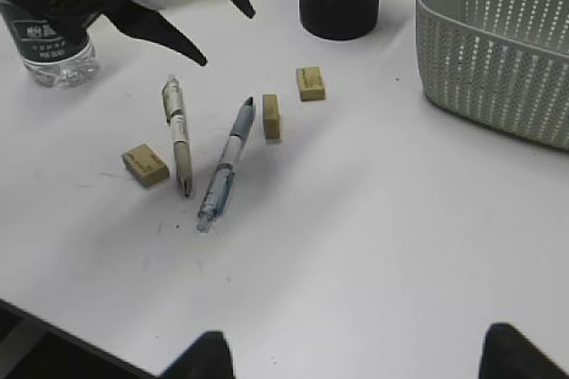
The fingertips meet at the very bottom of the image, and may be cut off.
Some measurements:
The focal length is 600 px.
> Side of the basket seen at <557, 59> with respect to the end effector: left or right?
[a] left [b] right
[b] right
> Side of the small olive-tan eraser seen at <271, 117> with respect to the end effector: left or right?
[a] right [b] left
[b] left
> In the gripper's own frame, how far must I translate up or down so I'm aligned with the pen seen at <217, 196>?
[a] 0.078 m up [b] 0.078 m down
[b] 0.078 m down
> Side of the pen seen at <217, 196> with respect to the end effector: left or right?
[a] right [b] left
[b] left
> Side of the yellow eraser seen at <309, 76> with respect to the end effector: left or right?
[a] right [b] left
[b] left
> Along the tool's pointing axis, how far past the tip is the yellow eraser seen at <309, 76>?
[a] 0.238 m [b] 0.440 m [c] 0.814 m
[b] 0.440 m
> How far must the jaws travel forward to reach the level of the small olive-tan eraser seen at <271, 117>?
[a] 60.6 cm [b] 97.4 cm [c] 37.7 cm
[c] 37.7 cm
